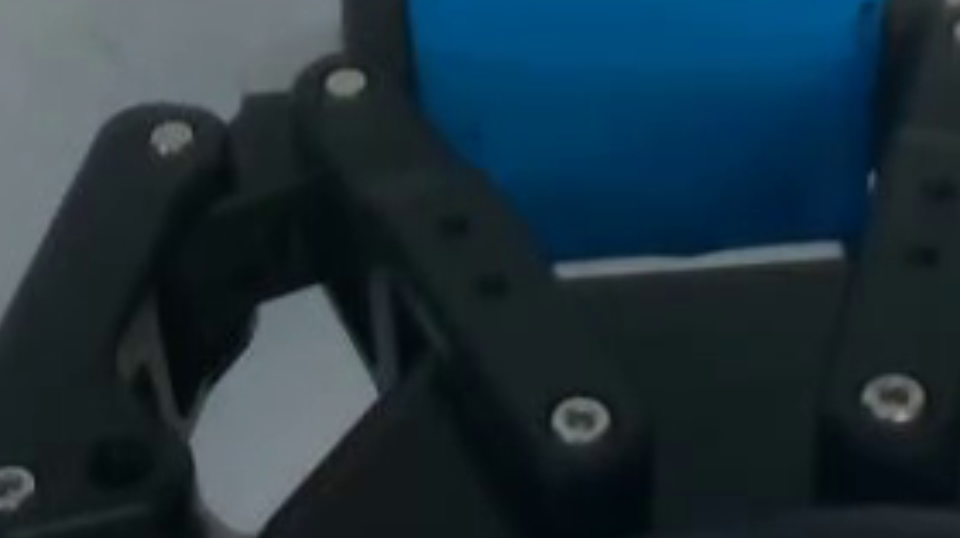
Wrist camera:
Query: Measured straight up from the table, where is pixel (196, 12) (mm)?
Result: Its height is 0 millimeters.
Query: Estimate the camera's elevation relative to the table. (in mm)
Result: The camera is at 398 millimeters.
